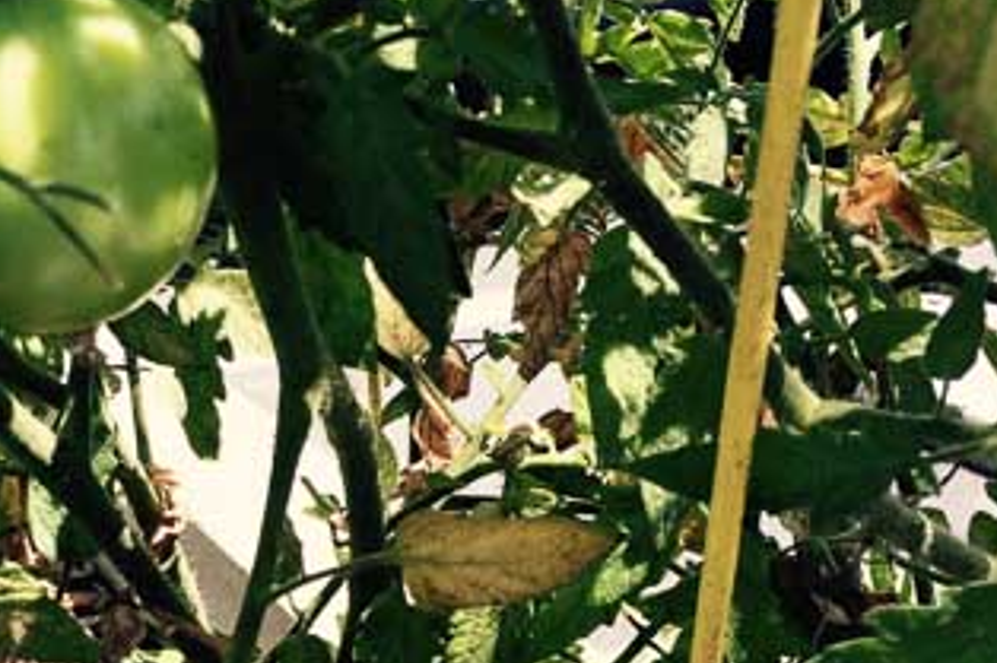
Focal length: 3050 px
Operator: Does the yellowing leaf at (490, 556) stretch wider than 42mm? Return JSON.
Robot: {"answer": false}
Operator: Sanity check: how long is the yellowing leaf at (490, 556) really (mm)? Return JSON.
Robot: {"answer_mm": 54}
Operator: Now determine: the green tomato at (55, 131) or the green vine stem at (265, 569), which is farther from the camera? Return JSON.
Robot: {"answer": "green vine stem"}
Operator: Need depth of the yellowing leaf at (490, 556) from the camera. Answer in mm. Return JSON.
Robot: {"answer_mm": 780}
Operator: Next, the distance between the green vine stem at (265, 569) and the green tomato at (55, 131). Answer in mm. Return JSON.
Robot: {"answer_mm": 196}
